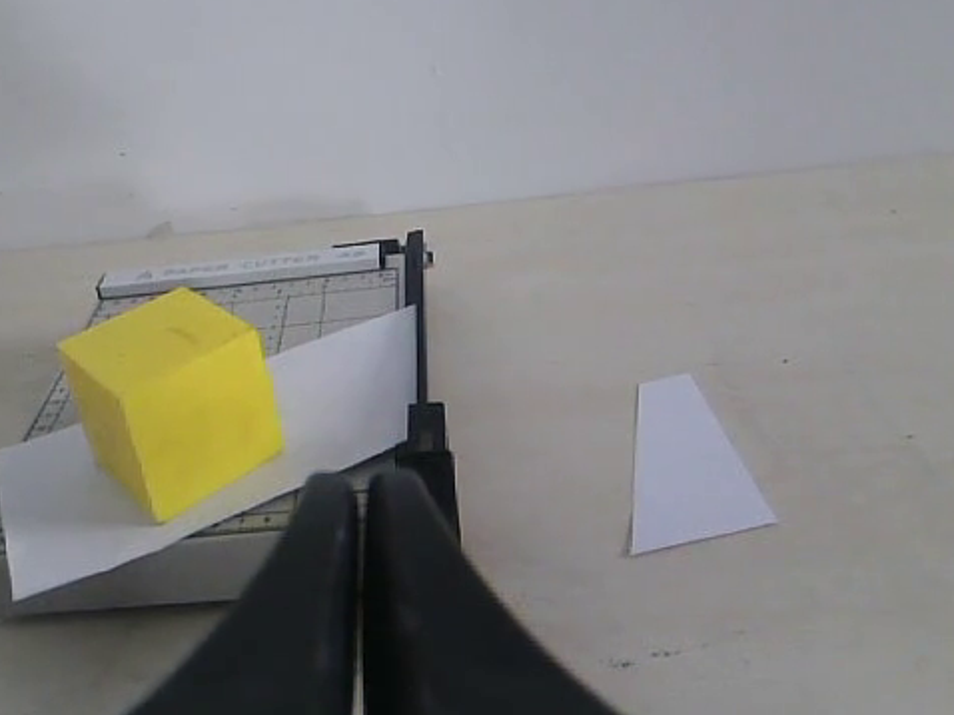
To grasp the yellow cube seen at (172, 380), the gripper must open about 8.0 cm.
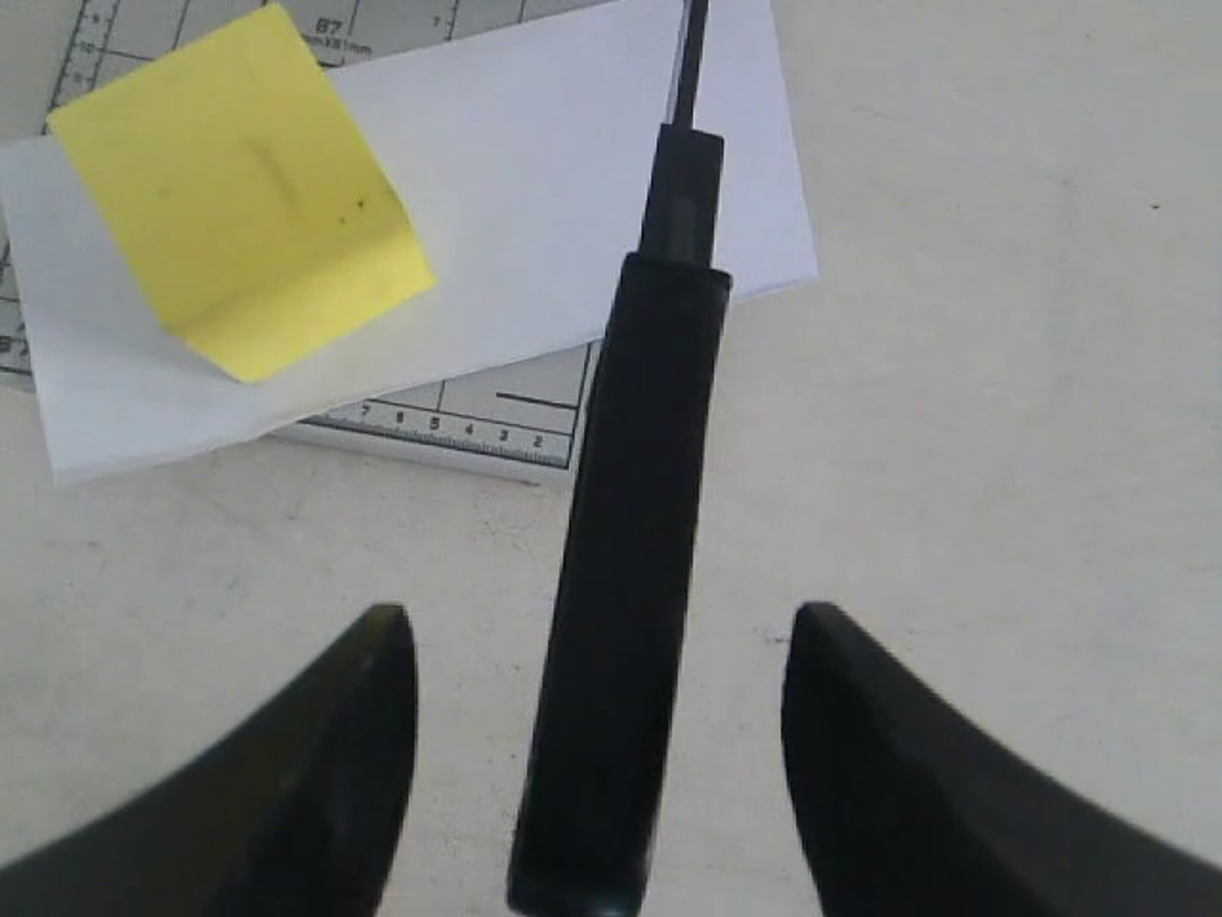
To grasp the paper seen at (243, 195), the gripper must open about 5.9 cm.
